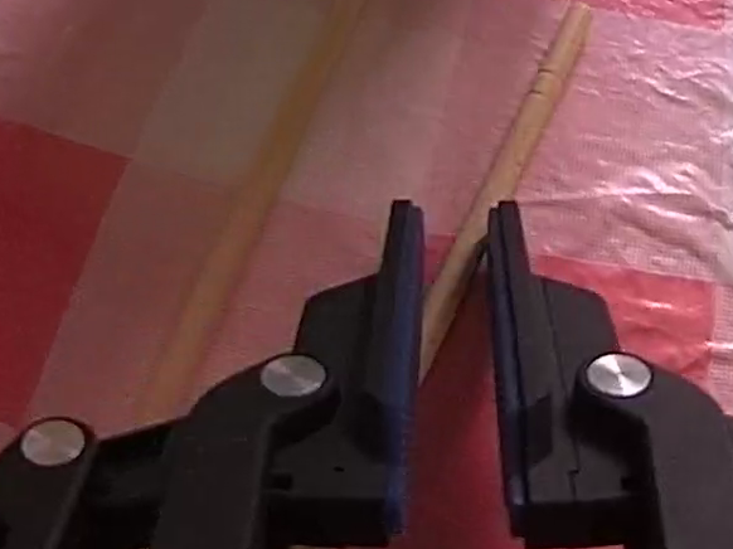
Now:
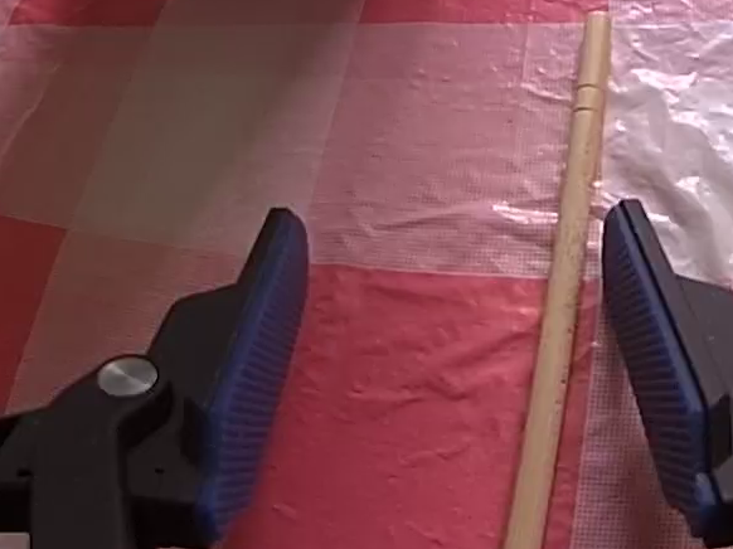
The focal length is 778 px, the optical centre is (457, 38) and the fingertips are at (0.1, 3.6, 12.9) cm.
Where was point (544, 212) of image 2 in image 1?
[669, 209]
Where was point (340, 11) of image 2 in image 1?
out of view
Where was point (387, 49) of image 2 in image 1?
[507, 17]
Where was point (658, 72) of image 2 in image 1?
out of view
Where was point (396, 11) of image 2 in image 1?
out of view
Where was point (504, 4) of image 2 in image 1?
out of view
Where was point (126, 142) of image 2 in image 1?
[207, 69]
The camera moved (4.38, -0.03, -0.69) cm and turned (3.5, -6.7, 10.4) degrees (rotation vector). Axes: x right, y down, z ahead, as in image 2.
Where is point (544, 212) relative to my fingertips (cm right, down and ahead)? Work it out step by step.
In image 1: (669, 209)
Lens distortion: small
Without the rotation = (669, 209) rotated by (-3.5, 6.7, -10.4) degrees = (808, 216)
Disparity in x = 808 - 544 = 264 px
Pixels from centre = 808 - 457 = 351 px
Depth = (focal length × move right - pixels from centre × move ahead) / disparity = (778 × 4.38 - 351 × (-0.69)) / 264 = (3407.64 - (-242.19)) / 264 = 3649.83 / 264 = 13.8 cm
Right of the camera = (x - centre x) × depth / focal length = (544 - 457) × 13.8 / 778 = 1.5 cm
Down from the camera = (y - centre y) × depth / focal length = (212 - 38) × 13.8 / 778 = 3.1 cm
From the fingertips = (right, down, depth) - fingertips = (1.5, 3.1, 13.8) - (0.1, 3.6, 12.9) = (1.4, -0.5, 0.9) cm
Between the fingers? maybe
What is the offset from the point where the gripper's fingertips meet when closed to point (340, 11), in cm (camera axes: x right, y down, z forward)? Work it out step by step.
In image 1: out of view, so can't triangulate
Estimated depth ≈ 17.5 cm
Right of the camera = (x - centre x) × depth / focal length = (340 - 457) × 17.5 / 778 = -2.6 cm
Down from the camera = (y - centre y) × depth / focal length = (11 - 38) × 17.5 / 778 = -0.6 cm
From the fingertips = (right, down, depth) - fingertips = (-2.6, -0.6, 17.5) - (0.1, 3.6, 12.9) = (-2.7, -4.2, 4.6) cm
Between the fingers? no
